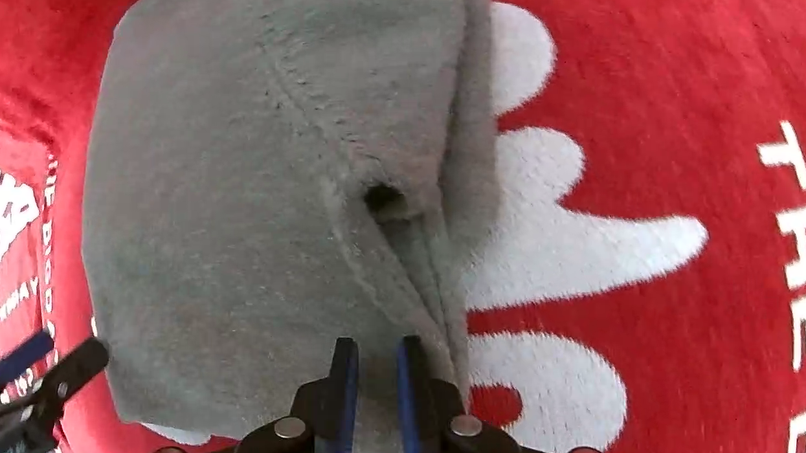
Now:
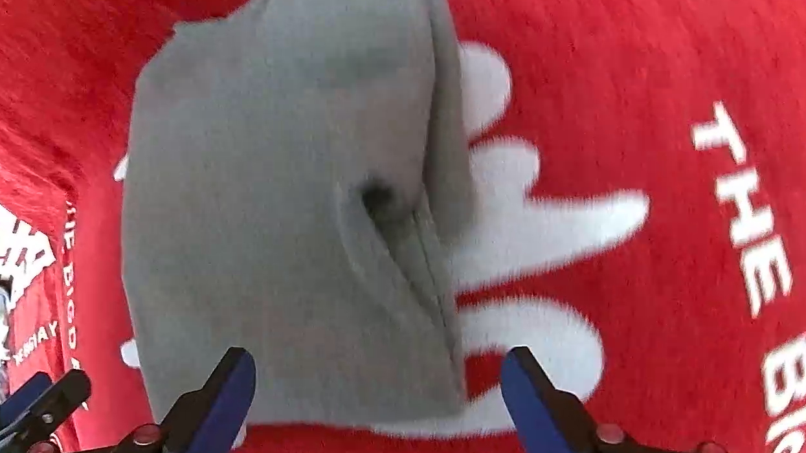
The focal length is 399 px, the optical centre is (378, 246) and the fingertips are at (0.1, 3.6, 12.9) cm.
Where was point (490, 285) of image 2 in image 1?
[508, 310]
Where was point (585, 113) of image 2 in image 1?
[638, 107]
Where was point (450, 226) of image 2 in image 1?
[467, 232]
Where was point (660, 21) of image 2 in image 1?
[726, 12]
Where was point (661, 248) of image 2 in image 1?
[711, 284]
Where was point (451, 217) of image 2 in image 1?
[469, 221]
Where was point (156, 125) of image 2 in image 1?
[129, 81]
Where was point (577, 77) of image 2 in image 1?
[631, 63]
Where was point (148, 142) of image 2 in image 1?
[119, 101]
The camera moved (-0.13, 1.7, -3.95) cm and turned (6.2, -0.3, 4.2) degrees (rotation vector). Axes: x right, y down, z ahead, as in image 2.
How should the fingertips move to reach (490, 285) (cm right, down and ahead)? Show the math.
Same point in image 1: (508, 310)
Lens distortion: small
With the camera's turn undone = (508, 310) rotated by (-6.2, 0.3, -4.2) degrees = (519, 345)
Shift in y = 345 - 285 = 60 px
Pixels from centre = 345 - 246 = 99 px
Depth = (focal length * move down - pixels from centre * move ahead) / shift = (399 * 1.7 - 99 * (-3.95)) / 60 = (678.3 - (-391.05)) / 60 = 1069.35 / 60 = 17.8 cm
Right of the camera ~ 5.2 cm
Down from the camera ~ 1.8 cm
Offset = (right, down, depth) - fingertips = (5.2, 1.8, 17.8) - (0.1, 3.6, 12.9) = (5.1, -1.8, 4.9) cm
Would closing now pinch that exact spot? no
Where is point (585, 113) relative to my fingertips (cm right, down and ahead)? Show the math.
Same point in image 1: (638, 107)
Lens distortion: too large to triangulate
Depth by eye ~ 17.0 cm
Right of the camera ~ 10.3 cm
Down from the camera ~ -6.6 cm
Offset = (right, down, depth) - fingertips = (10.3, -6.6, 17.0) - (0.1, 3.6, 12.9) = (10.2, -10.2, 4.1) cm
Would closing now pinch that exact spot? no
